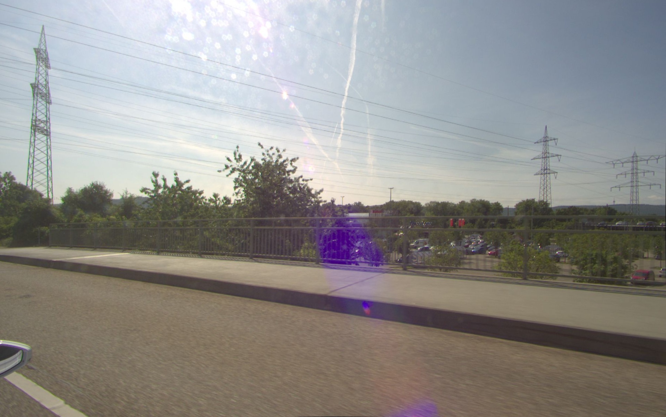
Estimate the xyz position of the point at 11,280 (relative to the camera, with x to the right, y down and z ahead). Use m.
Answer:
(-8.31, 1.63, 8.78)

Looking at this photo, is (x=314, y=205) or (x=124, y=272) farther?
(x=314, y=205)

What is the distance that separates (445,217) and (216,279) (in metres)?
5.09

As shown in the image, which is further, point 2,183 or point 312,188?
point 2,183

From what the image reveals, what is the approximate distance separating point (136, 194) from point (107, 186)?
2.00 metres

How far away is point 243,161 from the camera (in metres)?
22.2

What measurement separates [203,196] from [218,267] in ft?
57.3

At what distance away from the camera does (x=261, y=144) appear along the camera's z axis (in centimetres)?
2148

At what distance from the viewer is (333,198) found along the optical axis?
20.8 meters

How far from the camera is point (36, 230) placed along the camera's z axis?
2010 centimetres

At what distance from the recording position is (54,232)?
60.5 feet

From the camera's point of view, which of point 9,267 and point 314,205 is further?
point 314,205

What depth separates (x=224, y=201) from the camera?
30.6 meters

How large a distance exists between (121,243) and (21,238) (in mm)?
11530

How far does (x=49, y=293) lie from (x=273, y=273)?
4654 mm

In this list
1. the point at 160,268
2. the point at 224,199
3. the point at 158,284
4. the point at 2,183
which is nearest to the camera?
the point at 158,284

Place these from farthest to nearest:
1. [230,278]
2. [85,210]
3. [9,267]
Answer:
[85,210]
[9,267]
[230,278]

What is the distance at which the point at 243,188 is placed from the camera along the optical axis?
60.1 feet

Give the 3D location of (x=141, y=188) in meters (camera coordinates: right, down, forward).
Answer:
(-12.13, -1.58, 21.56)

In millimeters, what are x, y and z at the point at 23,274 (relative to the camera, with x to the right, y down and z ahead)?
(-8889, 1647, 9774)

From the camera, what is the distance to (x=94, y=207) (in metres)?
22.2

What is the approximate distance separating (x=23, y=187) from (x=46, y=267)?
1964 inches

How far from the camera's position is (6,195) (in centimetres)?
4480
